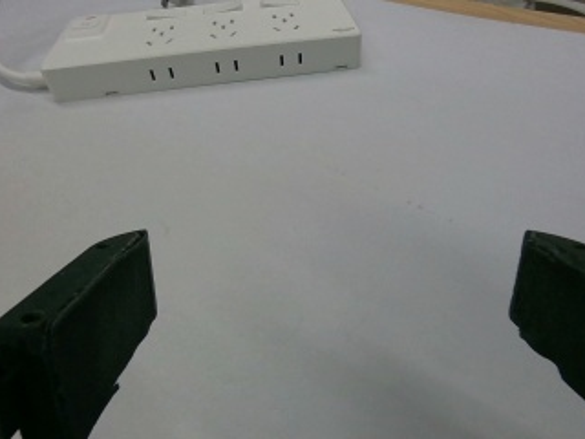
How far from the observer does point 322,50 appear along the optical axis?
0.879 feet

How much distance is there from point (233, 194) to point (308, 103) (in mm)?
91

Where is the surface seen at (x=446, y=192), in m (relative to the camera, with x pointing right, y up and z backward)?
(0.074, 0.013, -0.189)

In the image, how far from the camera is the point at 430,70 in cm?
27.3

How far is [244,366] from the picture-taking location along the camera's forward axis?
0.14 metres

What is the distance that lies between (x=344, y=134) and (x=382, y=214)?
65 mm

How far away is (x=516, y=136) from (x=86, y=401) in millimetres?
231

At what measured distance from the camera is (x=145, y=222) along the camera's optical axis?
0.19m

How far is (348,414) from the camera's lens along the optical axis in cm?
12.5

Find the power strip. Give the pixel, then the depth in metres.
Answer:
[203,48], 0.261 metres

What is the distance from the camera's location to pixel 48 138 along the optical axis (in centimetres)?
24.2

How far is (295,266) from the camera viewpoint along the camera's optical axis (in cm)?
16.5

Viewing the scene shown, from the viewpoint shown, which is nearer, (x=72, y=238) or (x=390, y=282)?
(x=390, y=282)

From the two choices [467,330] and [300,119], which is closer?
[467,330]

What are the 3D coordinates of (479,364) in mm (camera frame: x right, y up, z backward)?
(63, -49, -132)

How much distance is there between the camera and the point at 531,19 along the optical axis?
0.37 meters

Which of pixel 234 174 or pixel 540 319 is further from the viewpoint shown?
pixel 234 174

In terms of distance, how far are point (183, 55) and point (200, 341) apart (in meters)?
0.19
